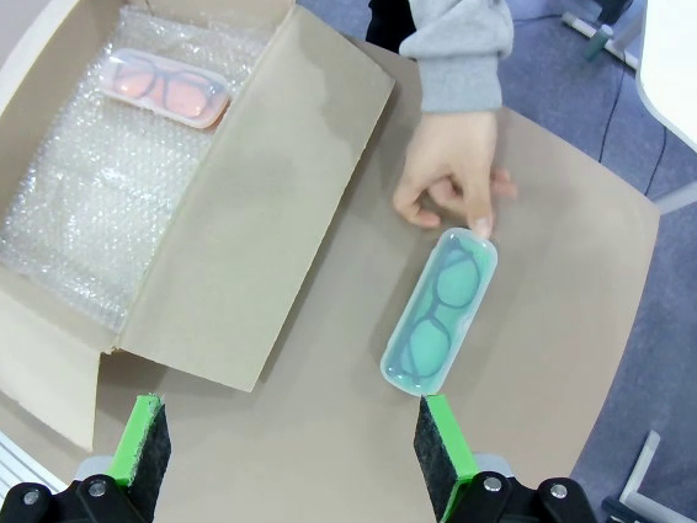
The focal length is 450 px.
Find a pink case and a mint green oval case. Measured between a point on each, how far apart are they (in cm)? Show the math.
Pink case: pixel (189, 94), depth ~ 41.4 cm
Mint green oval case: pixel (429, 334), depth ~ 39.6 cm
Gap in the image plane ~ 33.6 cm
Depth gap = 41.4 - 39.6 = 1.8 cm
Distance = sqrt(gap in the image plane**2 + depth gap**2) = sqrt(33.6**2 + 1.8**2) = 33.6 cm
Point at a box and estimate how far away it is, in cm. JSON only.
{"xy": [238, 250], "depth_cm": 35.7}
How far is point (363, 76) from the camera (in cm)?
39.4
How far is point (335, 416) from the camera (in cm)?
40.8
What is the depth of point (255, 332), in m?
0.379
